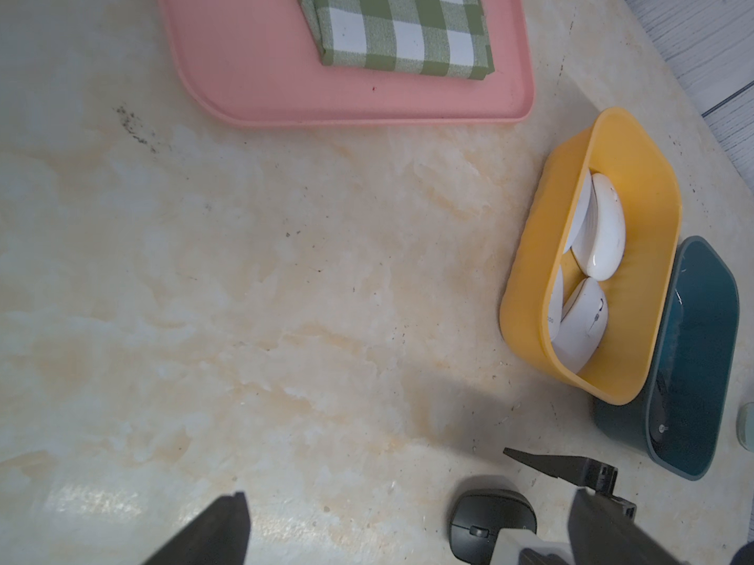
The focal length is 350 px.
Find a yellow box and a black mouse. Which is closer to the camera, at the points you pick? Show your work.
Yellow box: at (613, 149), depth ≈ 35.0 cm
Black mouse: at (487, 509), depth ≈ 30.6 cm
Depths: 30.6 < 35.0
Answer: black mouse
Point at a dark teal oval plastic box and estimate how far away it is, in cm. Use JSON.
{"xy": [668, 422], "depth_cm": 45.0}
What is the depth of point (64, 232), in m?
0.19
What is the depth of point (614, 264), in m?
0.38
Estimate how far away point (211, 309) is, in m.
0.22
